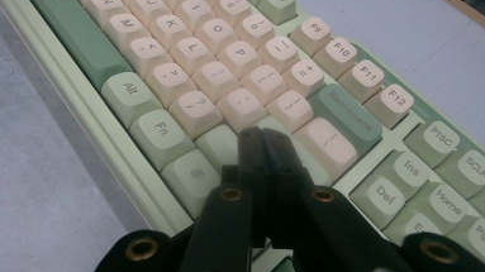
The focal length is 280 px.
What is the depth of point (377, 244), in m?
0.055
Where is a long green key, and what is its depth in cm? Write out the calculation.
Position in the image: (100, 61)
Opposite edges: (63, 43), (93, 21)
Apparent size = √((93 - 63)² + (43 - 21)²) = 37 px
Real size ≈ 1.7 cm
Distance from the camera = focal length · real size / apparent size = 280 · 1.7 / 37 = 12.9 cm
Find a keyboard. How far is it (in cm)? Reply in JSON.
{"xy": [177, 67], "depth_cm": 12.5}
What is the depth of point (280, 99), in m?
0.128
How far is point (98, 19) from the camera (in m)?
0.135
